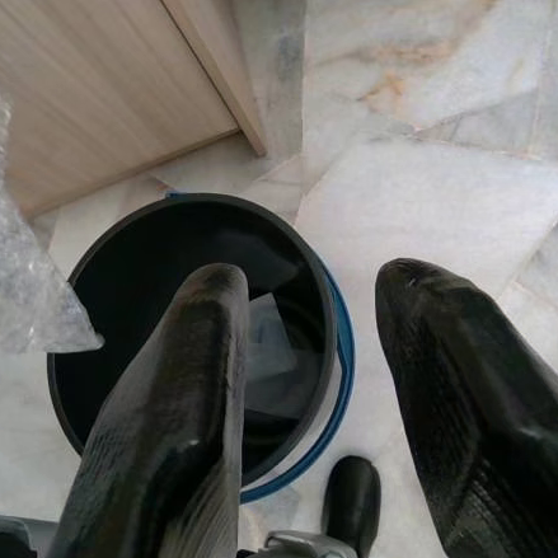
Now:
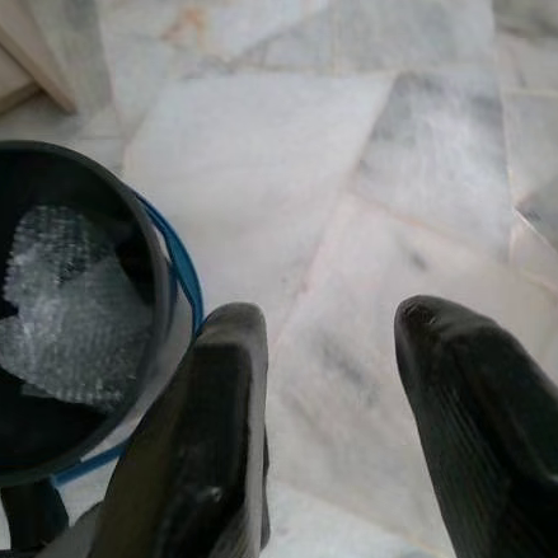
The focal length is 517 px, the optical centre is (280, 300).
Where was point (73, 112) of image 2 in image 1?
[263, 155]
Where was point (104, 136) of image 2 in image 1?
[286, 182]
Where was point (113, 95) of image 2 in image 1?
[302, 146]
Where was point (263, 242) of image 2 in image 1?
hidden
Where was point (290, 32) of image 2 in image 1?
[487, 110]
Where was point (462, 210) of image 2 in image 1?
out of view
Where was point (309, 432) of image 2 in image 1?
[426, 518]
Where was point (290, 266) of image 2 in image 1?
hidden
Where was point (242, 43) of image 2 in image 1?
[435, 115]
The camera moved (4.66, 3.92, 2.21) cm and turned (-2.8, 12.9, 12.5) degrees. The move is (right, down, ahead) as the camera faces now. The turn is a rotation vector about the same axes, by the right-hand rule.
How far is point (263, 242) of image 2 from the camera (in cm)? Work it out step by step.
Match in image 1: hidden, so can't triangulate
Depth by eye ≈ 70.9 cm
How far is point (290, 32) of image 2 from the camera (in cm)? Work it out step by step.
Match in image 1: (487, 110)
Lens distortion: small
Corrected for the turn = (487, 110) rotated by (2.8, -12.9, -12.5) degrees = (319, 65)
Disparity in y = 65 − 32 = 33 px
Pixels from centre = 65 − 300 = -235 px
Depth = (focal length × move down − pixels from centre × move ahead) / disparity = (517 × 3.92 − (-235) × 2.21) / 33 = (2026.64 − (-519.35)) / 33 = 2545.99 / 33 = 77.2 cm
